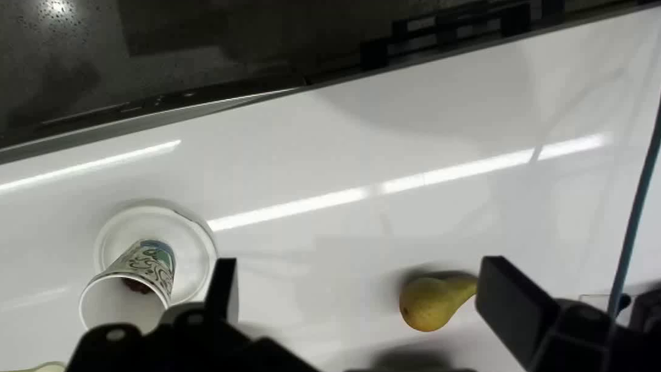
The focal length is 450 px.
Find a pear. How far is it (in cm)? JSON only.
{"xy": [433, 297], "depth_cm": 52.7}
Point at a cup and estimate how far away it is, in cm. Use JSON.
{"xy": [127, 294], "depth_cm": 52.8}
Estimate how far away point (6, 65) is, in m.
1.319
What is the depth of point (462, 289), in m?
0.548
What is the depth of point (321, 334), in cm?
61.0
